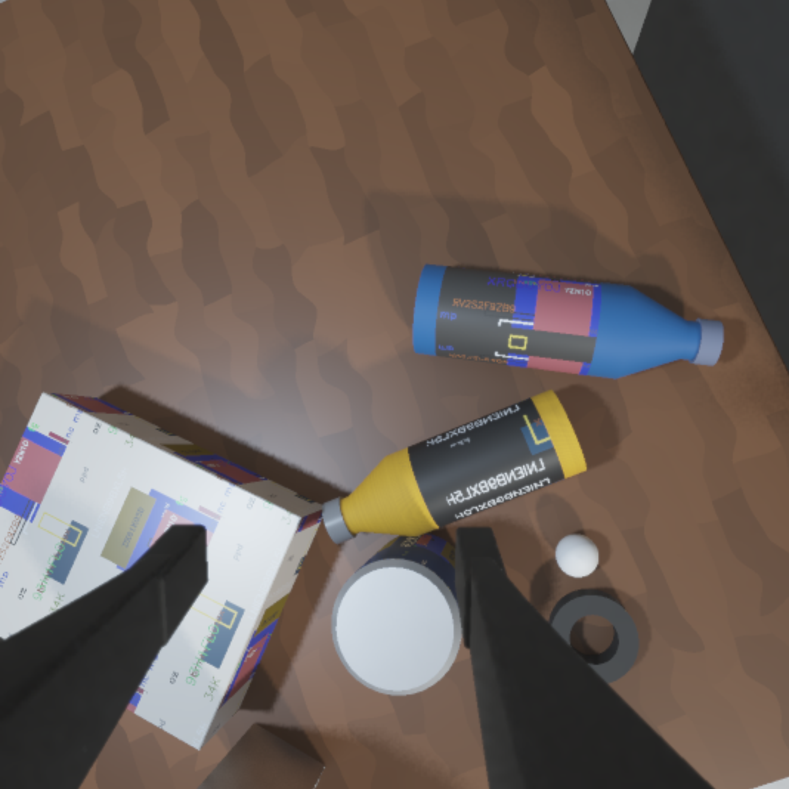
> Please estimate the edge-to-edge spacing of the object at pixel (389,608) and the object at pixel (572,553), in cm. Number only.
6.2
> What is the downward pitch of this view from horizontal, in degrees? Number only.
80
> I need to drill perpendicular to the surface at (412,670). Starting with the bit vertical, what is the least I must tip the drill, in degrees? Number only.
0
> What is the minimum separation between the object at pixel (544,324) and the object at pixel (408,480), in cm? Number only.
1.3
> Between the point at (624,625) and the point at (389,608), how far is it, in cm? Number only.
17.2
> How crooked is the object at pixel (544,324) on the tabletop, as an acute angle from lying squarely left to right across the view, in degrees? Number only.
9
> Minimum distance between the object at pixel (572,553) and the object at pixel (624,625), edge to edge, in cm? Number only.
1.2
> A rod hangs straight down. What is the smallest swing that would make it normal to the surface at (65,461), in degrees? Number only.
0
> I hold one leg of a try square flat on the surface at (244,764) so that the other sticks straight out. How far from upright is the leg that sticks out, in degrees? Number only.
90
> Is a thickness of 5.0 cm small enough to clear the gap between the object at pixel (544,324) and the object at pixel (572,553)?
yep
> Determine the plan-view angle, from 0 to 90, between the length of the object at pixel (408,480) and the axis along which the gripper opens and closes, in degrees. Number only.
22
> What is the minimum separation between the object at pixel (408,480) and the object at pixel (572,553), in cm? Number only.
3.9
